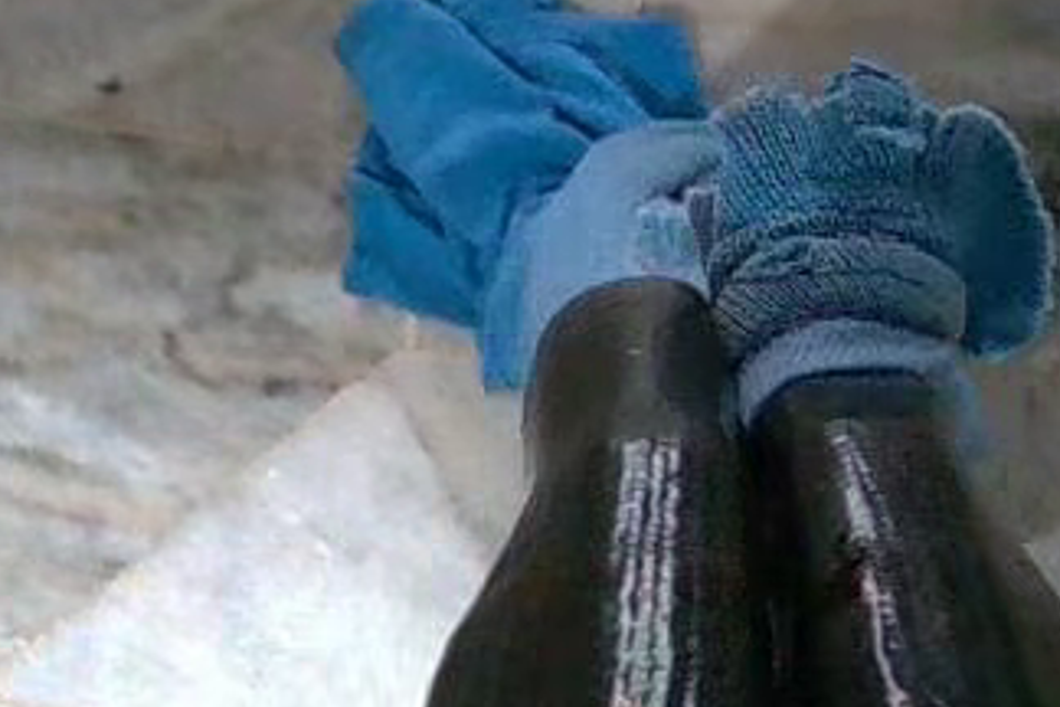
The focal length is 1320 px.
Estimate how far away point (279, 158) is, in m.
0.670
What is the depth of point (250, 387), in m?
0.671
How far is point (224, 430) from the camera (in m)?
0.672
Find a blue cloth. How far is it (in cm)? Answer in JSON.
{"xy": [485, 83], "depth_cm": 62.5}
